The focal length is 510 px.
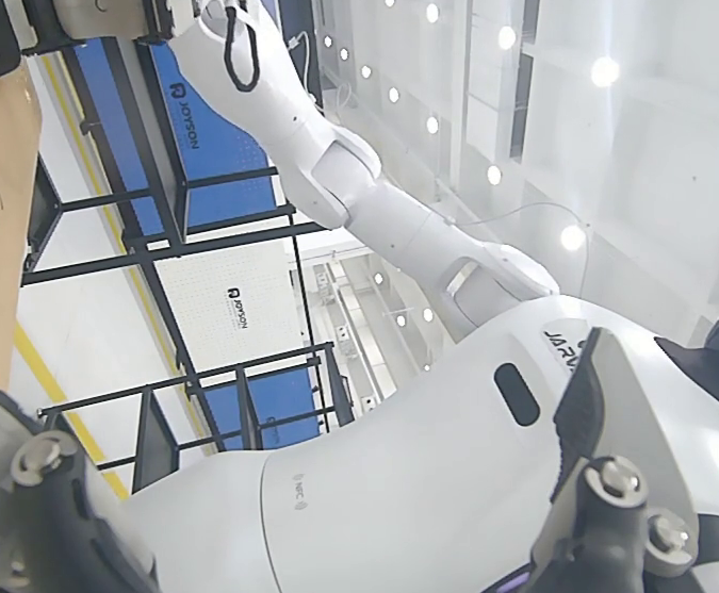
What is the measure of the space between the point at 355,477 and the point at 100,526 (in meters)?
0.432

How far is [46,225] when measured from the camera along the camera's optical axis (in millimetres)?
1196

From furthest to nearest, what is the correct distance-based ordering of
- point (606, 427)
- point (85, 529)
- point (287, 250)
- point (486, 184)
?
point (486, 184), point (287, 250), point (606, 427), point (85, 529)

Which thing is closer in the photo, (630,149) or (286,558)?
(286,558)

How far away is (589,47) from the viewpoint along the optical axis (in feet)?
14.053

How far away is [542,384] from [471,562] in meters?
0.160

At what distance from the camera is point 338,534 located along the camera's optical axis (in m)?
0.453

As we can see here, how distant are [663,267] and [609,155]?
103.3 cm

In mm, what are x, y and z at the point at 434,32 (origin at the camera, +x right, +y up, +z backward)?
(789, 2797, -5461)

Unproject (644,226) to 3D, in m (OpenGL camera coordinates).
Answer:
(2.402, 0.591, -4.352)

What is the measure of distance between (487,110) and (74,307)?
440.7cm

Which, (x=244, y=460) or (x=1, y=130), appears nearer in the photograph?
(x=1, y=130)

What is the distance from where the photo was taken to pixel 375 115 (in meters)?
6.627

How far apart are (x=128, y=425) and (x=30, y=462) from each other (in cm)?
279.4

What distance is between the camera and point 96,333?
8.106 ft

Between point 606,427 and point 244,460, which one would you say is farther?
point 244,460

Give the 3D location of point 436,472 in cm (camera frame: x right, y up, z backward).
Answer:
(6.8, -15.5, -44.8)

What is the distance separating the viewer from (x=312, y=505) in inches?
18.57

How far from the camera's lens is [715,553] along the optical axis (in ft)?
1.224

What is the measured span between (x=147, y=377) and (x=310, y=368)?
115.0cm

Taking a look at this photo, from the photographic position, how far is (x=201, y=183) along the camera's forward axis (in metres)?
1.368

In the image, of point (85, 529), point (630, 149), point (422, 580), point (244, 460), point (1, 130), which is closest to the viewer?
point (85, 529)

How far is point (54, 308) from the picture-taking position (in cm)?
208.4
